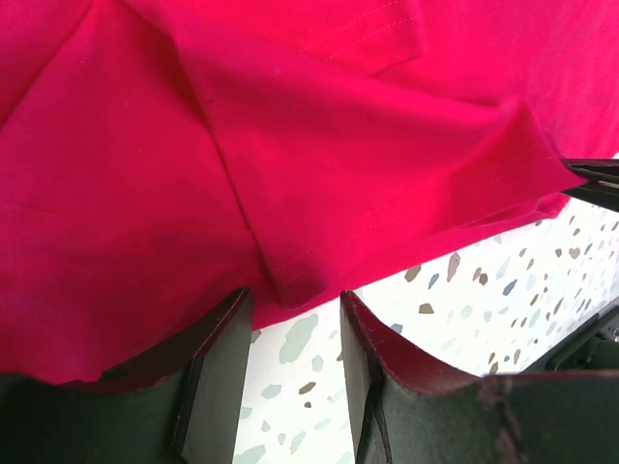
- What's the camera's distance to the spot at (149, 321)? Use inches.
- 5.0 inches
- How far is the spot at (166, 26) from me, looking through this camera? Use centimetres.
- 9.9 centimetres
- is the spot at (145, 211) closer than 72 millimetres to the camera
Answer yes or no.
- no
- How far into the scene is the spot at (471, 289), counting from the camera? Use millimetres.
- 265 millimetres
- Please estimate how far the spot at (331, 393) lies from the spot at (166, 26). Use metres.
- 0.188 metres
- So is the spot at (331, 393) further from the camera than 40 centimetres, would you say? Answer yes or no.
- no
